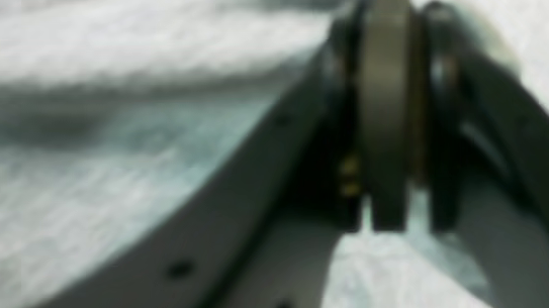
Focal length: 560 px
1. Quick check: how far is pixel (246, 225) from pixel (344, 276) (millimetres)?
142
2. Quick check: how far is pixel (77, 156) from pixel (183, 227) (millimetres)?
134
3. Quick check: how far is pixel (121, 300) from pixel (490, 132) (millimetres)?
51
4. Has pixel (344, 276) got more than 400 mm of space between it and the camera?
no
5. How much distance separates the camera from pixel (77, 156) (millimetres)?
195
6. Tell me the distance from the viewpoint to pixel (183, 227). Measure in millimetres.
71
